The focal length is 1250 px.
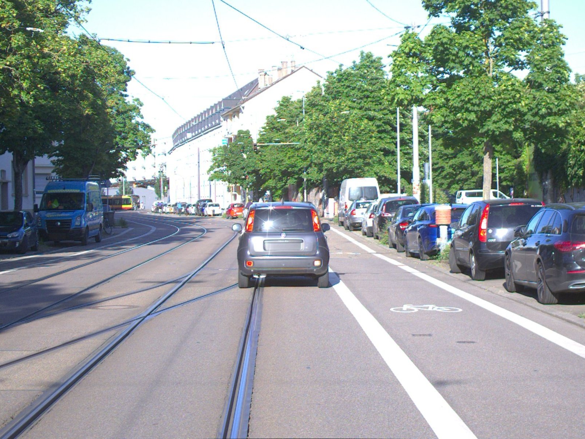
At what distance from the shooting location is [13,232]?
4175 cm

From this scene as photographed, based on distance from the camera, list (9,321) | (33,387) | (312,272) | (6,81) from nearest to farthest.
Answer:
(33,387)
(9,321)
(312,272)
(6,81)

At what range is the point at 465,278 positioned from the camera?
25.2m

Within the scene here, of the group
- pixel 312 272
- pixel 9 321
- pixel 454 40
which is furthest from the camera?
pixel 454 40

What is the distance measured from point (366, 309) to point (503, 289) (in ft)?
14.7

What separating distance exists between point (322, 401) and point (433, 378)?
1.57 meters

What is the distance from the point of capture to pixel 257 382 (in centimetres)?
1054

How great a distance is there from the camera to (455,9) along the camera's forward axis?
29.7 m

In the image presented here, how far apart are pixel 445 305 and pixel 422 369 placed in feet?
22.8

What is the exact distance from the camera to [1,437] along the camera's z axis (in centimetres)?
826

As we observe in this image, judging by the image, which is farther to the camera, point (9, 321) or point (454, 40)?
point (454, 40)

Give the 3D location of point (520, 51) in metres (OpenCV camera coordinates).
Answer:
(5.03, -3.68, 27.65)

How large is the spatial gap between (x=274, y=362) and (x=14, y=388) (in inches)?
103

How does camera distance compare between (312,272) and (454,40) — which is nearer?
(312,272)

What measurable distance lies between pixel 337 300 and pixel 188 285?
421 cm

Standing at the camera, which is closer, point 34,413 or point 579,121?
point 34,413

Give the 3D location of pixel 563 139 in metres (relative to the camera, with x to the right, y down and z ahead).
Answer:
(6.34, -1.87, 29.31)

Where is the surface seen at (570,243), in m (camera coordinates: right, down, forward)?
(3.82, 0.33, 17.23)

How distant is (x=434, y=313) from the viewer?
17.0 metres

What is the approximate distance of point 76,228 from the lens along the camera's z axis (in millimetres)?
48637

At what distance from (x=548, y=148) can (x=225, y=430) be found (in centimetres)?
2606

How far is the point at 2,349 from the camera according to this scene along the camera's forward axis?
13.2 metres

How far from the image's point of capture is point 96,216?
161 ft
